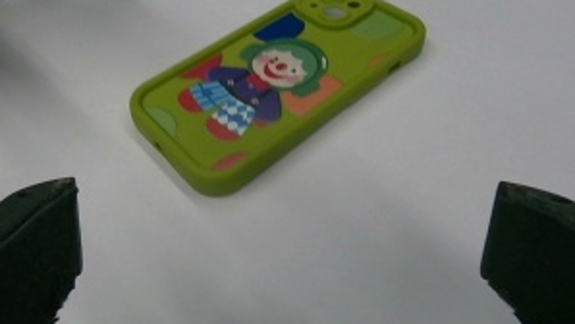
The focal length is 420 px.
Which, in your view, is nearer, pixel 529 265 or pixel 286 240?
pixel 529 265

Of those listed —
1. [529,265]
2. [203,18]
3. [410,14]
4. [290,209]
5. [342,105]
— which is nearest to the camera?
[529,265]

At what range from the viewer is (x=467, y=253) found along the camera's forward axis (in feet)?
0.536

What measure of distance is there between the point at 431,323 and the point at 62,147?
6.96 inches

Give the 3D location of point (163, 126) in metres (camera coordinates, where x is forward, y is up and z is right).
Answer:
(0.188, 0.016, -0.057)

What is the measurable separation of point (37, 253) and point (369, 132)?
156 mm

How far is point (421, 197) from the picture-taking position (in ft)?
0.584

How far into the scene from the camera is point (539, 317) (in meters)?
0.084

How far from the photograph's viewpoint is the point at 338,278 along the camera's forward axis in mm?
157

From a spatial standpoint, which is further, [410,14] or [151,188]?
[410,14]

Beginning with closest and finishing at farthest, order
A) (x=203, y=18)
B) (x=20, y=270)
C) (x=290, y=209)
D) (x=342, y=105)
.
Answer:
1. (x=20, y=270)
2. (x=290, y=209)
3. (x=342, y=105)
4. (x=203, y=18)

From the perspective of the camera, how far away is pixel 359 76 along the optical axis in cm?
20.7

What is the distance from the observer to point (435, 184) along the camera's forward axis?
0.182 metres

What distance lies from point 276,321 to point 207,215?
0.051 meters

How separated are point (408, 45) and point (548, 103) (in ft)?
0.226

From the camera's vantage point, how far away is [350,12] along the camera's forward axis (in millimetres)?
235

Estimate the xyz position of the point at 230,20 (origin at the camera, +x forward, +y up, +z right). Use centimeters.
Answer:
(25.3, 8.7, -3.5)

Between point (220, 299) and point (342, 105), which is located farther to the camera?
point (342, 105)

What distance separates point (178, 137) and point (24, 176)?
7.7cm

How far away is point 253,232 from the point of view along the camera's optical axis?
16.8 centimetres

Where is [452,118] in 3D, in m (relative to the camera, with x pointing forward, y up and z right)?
(0.203, 0.020, 0.075)

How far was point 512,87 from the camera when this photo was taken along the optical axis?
0.705 feet
